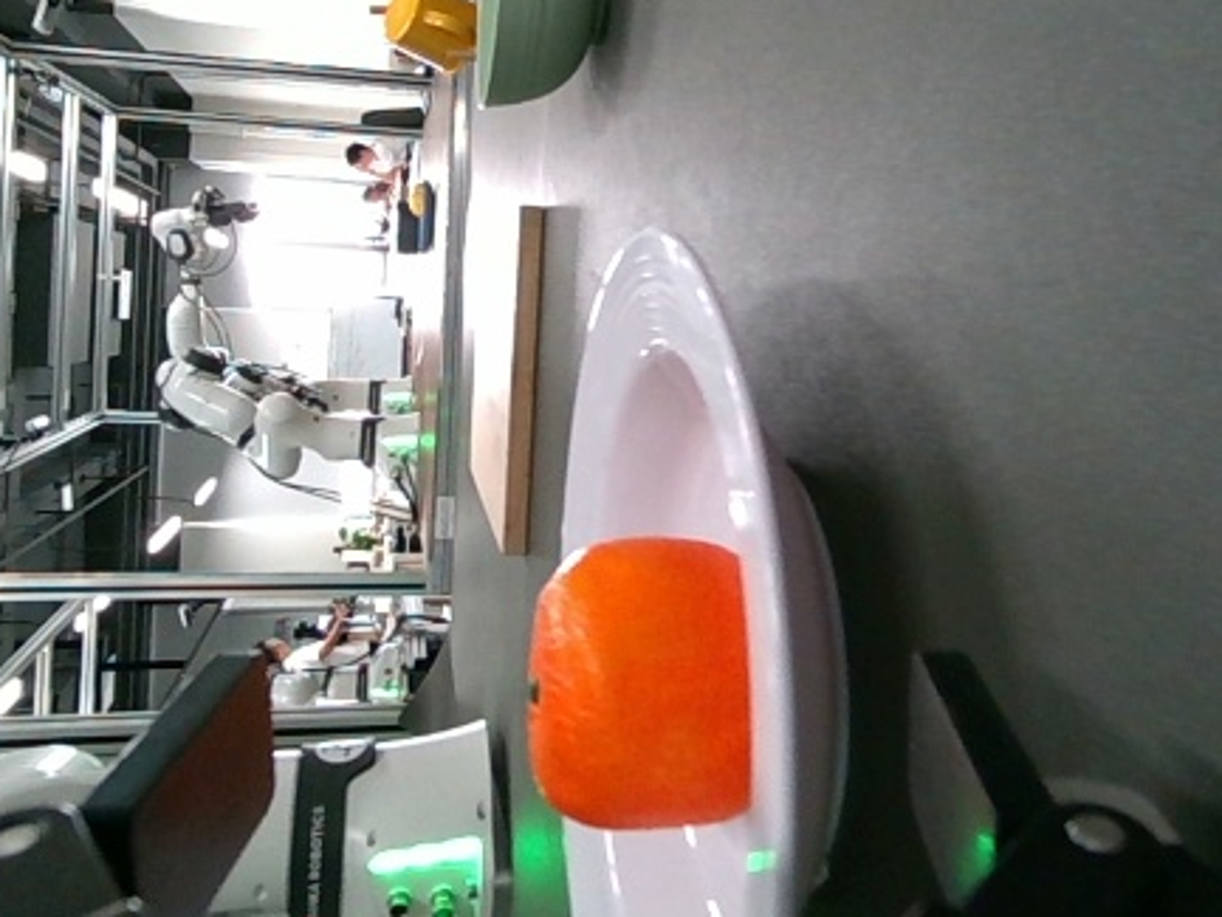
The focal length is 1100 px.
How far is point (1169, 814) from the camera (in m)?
0.14
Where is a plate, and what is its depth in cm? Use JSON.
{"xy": [670, 458], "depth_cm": 32.7}
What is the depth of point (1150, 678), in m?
0.14
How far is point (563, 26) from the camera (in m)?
0.53
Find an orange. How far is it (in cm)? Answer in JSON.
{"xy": [639, 661], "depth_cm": 23.7}
